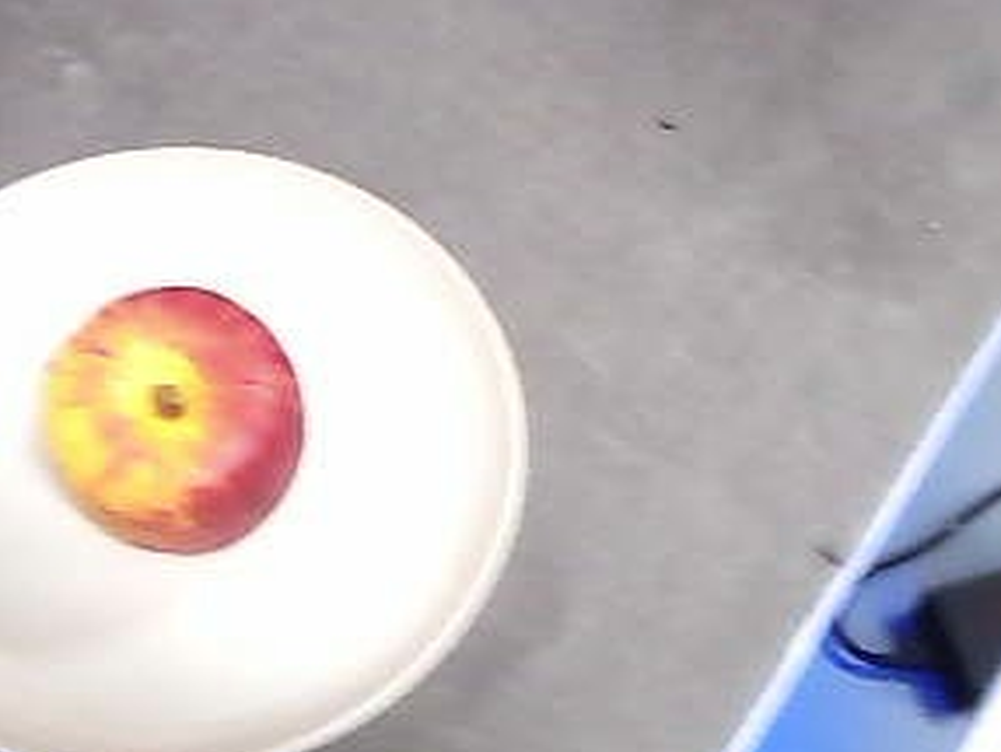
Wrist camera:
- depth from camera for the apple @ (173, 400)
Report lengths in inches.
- I'd say 17.4 in.
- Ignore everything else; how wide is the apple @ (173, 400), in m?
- roughly 0.074 m
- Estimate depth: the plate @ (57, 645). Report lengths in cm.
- Around 45.1 cm.
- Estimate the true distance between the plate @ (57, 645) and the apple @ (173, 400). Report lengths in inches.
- I get 3.0 in.
